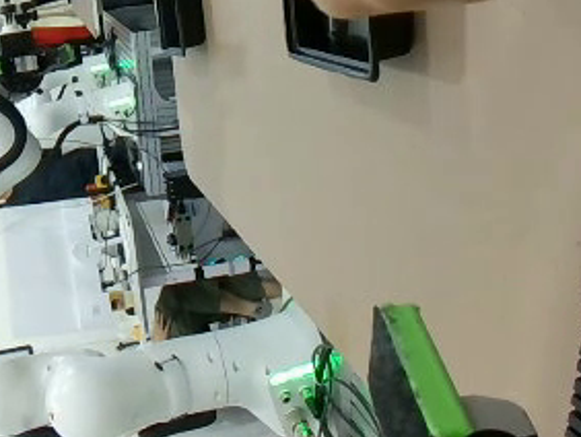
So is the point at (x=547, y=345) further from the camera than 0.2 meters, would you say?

yes

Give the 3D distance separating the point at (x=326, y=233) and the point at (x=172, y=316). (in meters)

2.68 meters

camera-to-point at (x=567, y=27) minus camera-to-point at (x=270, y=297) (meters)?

-3.05 meters

